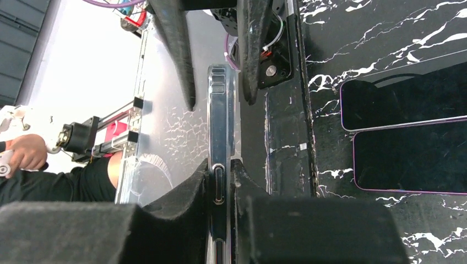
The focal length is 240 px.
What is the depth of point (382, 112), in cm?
27.7
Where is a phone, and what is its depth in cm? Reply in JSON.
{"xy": [411, 159], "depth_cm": 24.7}
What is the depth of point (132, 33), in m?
1.401
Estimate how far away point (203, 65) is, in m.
0.559
